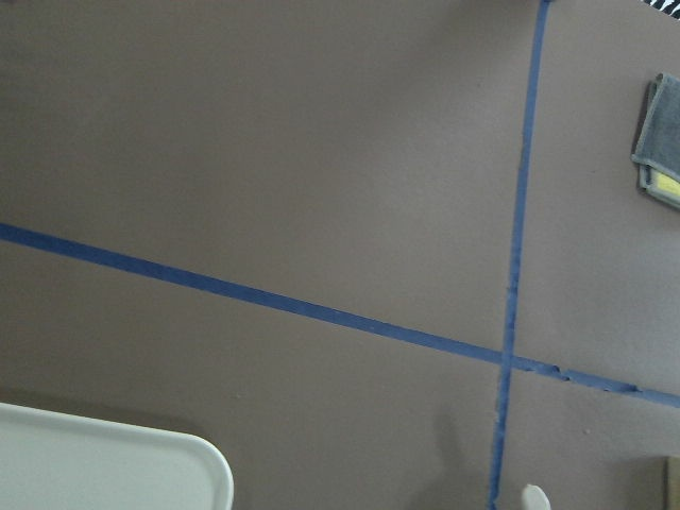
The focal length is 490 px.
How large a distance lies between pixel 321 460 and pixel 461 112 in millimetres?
298

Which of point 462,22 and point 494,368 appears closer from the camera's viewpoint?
point 494,368

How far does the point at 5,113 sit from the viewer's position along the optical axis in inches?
12.29

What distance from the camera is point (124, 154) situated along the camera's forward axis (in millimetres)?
330

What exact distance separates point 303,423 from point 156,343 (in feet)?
0.361

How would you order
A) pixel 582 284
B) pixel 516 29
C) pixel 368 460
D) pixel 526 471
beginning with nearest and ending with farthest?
pixel 368 460
pixel 526 471
pixel 582 284
pixel 516 29

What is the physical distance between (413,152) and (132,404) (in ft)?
0.897

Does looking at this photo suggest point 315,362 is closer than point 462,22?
Yes

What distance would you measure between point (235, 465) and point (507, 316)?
234 millimetres

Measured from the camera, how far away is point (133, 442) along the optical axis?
0.978ft

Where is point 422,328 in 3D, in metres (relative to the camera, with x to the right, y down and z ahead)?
(0.062, 0.054, 0.373)

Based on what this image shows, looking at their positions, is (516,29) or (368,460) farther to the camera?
(516,29)

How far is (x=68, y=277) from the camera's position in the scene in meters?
0.307

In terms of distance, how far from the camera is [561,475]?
0.385m

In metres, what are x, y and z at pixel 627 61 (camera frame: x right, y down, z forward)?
(0.287, -0.197, 0.493)

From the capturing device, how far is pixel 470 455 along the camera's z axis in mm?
366

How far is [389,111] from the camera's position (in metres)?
0.399

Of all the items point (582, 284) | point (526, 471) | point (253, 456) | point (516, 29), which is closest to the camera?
point (253, 456)

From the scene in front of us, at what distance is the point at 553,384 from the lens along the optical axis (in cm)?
39.9

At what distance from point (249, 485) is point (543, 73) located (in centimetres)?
42.3

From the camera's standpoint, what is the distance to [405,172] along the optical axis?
0.393m

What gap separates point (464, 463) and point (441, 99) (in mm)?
290

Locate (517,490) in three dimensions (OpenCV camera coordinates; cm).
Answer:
(13.4, 17.5, 37.2)
